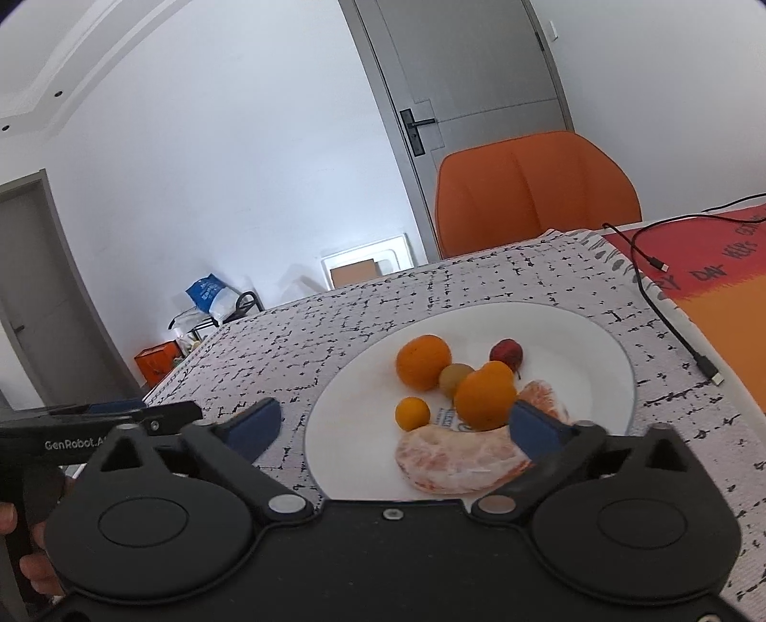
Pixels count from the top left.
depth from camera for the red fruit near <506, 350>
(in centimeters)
Approx. 24cm.
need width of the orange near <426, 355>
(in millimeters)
Approx. 33mm.
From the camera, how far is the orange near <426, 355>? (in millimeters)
Approx. 253mm.
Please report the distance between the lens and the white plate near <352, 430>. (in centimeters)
Approx. 23cm.
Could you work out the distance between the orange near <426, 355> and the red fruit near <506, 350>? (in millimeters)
Approx. 57mm.
